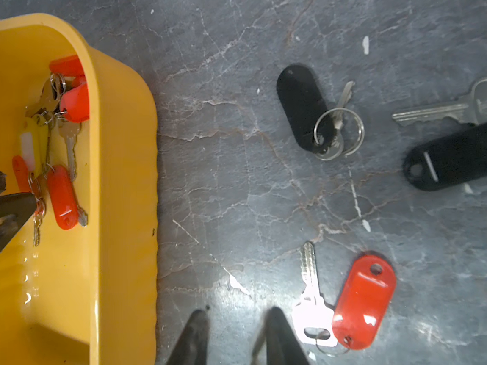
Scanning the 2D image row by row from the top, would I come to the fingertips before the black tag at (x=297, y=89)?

nope

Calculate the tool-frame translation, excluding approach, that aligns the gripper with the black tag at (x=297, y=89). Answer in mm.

right by 33 mm / up by 45 mm

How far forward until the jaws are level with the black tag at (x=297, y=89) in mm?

98 mm

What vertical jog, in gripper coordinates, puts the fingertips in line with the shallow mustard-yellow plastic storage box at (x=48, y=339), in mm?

down by 152 mm

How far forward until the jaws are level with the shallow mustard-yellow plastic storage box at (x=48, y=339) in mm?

86 mm

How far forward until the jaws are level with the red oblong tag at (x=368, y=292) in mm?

42 mm

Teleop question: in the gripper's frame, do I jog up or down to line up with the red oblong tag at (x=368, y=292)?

down

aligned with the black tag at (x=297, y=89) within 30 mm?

nope

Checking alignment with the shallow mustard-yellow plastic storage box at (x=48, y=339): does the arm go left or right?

left

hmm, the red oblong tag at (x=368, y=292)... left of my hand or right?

right

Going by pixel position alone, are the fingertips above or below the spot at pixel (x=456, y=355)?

above

